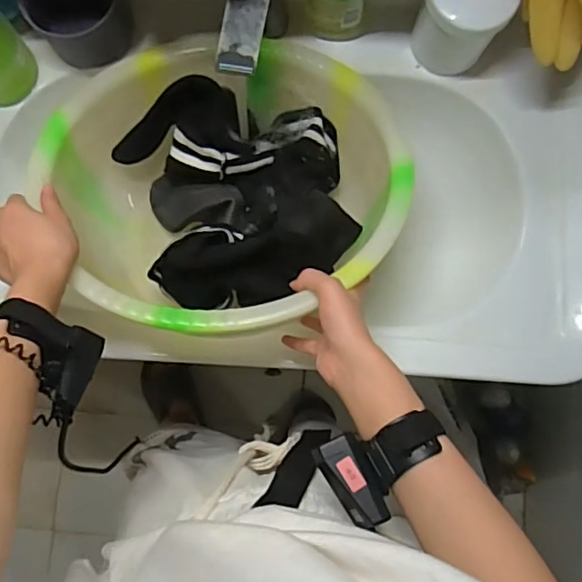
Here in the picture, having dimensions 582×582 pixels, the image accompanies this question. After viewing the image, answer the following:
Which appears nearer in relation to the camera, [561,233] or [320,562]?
[320,562]

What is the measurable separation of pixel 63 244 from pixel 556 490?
45.74 inches

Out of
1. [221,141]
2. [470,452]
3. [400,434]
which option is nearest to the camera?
[400,434]

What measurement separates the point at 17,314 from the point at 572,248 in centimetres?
58.1

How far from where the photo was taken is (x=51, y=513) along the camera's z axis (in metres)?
1.422

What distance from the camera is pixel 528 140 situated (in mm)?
679

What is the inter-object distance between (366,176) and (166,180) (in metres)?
0.250

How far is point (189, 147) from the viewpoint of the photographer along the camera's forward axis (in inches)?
25.81

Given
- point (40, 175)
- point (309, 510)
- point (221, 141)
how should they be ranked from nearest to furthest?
point (309, 510) → point (40, 175) → point (221, 141)

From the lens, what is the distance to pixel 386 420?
0.431m

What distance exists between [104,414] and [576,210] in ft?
3.812

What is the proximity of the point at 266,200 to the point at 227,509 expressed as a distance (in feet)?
1.181

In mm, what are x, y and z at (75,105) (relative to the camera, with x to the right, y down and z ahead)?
(-246, -209, 642)

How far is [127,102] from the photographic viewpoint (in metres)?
0.666

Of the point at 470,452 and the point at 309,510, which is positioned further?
the point at 470,452

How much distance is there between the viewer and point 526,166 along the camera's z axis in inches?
26.47

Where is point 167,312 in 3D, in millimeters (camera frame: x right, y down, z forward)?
(-110, 20, 494)

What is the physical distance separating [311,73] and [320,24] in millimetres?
60

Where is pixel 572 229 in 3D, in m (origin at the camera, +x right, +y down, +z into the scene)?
(0.321, -0.069, 0.657)

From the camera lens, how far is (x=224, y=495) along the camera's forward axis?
1.601 feet

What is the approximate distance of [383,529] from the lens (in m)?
0.458

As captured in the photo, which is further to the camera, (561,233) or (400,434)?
(561,233)

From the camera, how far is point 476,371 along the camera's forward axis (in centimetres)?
64.5
